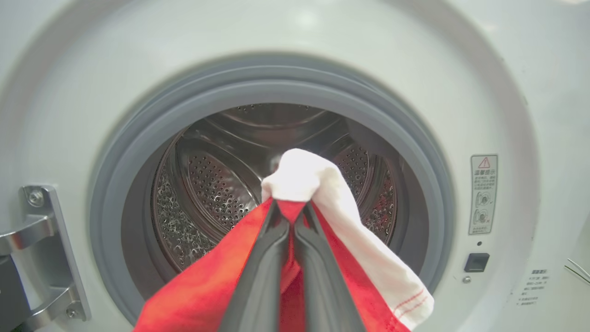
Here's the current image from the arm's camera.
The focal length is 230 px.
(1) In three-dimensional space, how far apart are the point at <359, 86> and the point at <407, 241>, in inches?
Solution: 5.9 inches
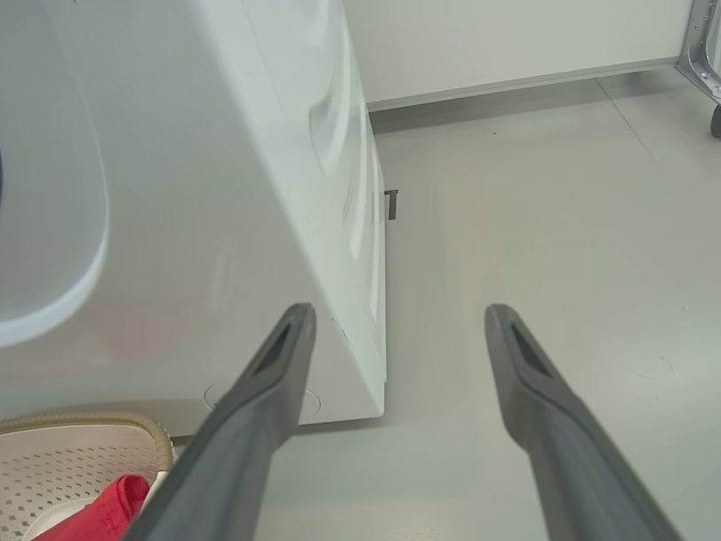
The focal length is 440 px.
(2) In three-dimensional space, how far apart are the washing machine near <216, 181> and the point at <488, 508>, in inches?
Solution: 13.7 inches
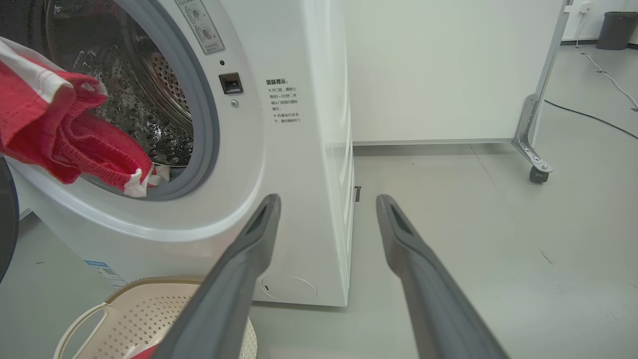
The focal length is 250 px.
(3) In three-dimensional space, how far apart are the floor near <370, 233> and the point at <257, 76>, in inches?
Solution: 20.2 inches
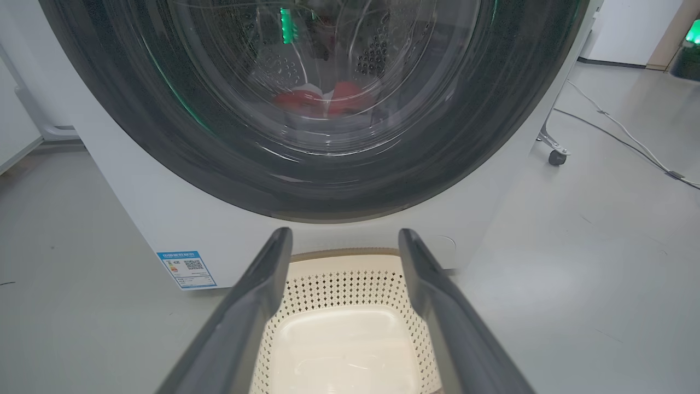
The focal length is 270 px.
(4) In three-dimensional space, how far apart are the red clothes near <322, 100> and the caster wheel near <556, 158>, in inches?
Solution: 37.7 inches
